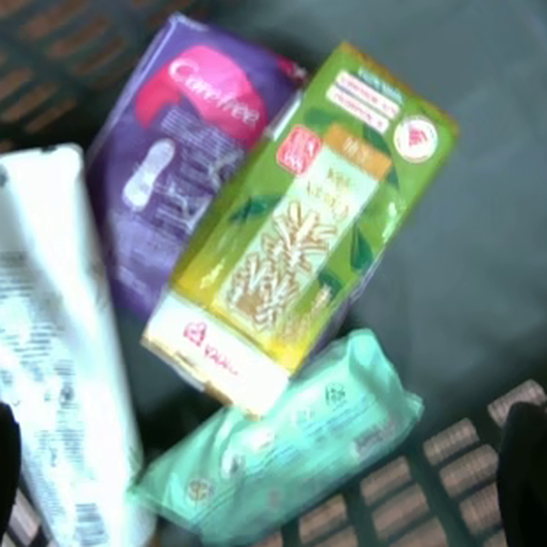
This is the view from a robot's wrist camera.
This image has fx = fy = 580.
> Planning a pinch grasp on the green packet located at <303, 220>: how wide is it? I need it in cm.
6.0 cm
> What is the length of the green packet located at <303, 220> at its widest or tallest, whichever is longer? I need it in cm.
13.0 cm
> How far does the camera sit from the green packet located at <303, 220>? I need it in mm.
206 mm
